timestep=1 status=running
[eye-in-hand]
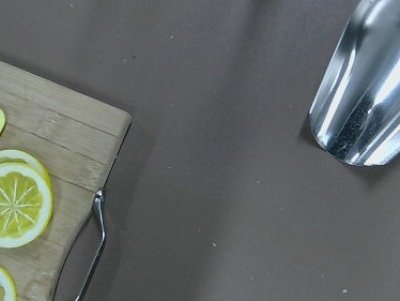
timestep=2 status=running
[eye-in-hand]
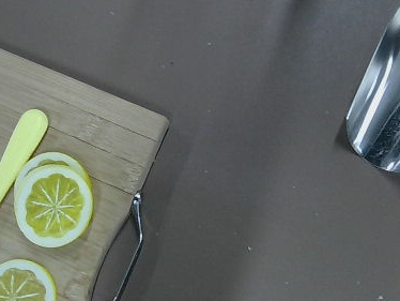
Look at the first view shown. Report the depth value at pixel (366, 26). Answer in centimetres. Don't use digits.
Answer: thirty-five centimetres
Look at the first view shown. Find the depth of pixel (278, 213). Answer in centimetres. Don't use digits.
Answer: thirty-seven centimetres
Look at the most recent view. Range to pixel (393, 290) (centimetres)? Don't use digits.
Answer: thirty-six centimetres
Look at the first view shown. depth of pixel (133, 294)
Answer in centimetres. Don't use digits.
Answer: thirty-seven centimetres
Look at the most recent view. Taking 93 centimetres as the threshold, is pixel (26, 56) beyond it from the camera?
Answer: no
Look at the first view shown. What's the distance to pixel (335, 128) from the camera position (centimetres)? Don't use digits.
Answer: thirty-six centimetres
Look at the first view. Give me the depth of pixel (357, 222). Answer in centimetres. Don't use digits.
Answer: thirty-seven centimetres
